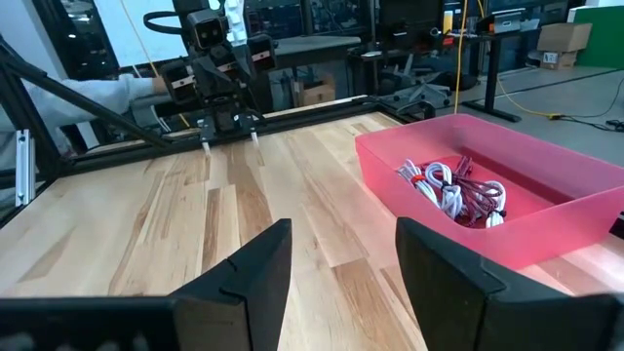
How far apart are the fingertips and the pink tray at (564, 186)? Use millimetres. 367 mm
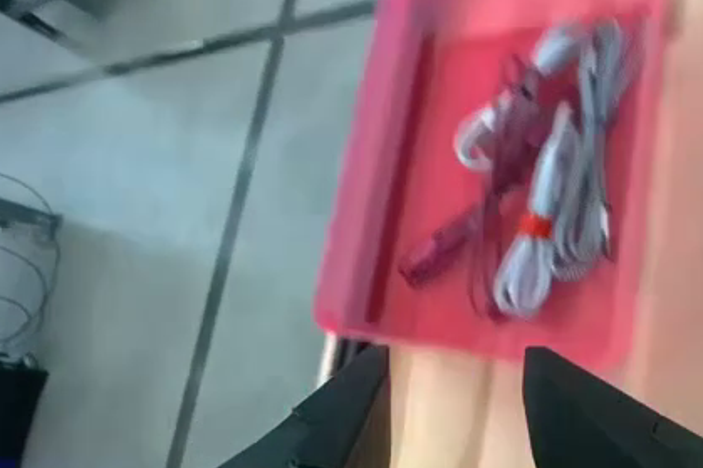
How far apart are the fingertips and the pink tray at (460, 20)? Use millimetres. 354 mm
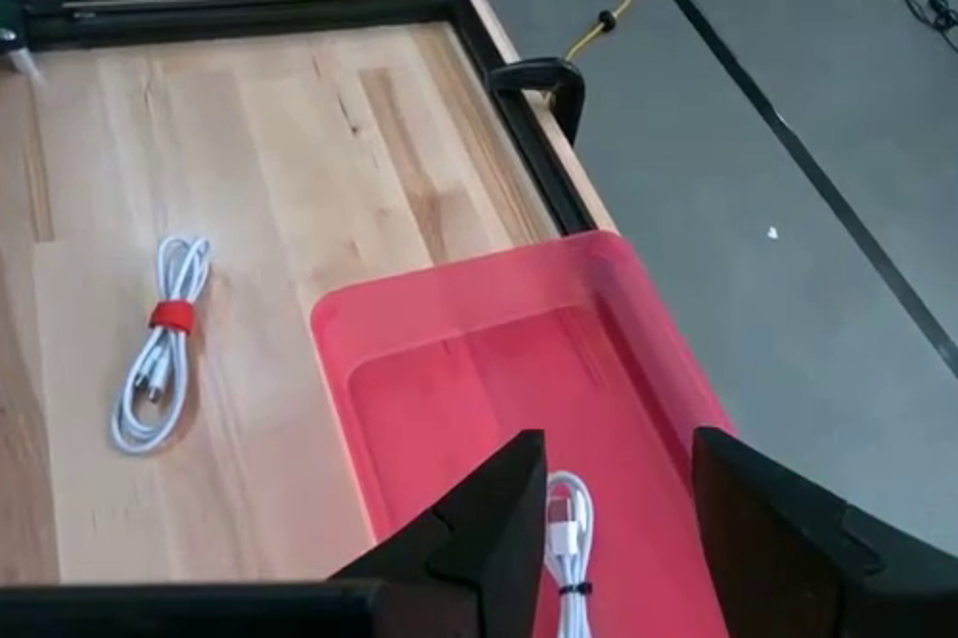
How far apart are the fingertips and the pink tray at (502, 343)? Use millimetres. 297 mm
